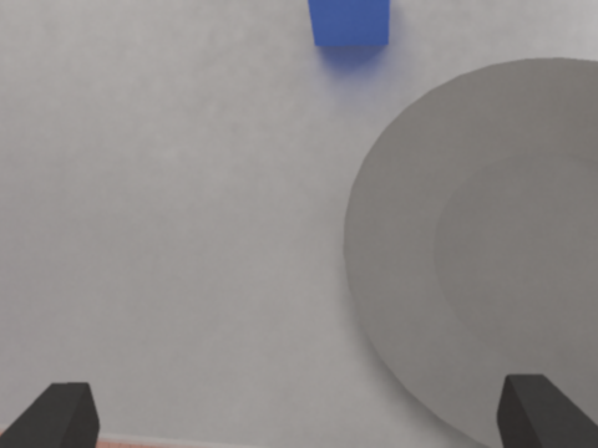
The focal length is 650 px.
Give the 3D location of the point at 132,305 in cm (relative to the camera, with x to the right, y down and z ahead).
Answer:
(-8.2, 4.0, 32.0)

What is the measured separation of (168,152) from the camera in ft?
1.161

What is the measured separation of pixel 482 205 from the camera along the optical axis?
0.314m

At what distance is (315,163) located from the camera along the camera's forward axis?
33.9 cm

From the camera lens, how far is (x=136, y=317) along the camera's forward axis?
0.317 metres

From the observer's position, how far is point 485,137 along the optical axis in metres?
0.323

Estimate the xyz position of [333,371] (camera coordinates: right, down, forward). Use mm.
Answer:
(15, 66, 295)

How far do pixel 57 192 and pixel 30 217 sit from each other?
1.9cm

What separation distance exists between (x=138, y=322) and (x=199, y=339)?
0.032 meters

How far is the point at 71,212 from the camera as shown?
346mm

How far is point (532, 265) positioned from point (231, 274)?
141 mm

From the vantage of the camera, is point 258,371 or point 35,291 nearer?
point 258,371

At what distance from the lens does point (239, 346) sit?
12.00 inches

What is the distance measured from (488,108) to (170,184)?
0.167 metres

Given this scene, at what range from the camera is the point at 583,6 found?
35.8 cm
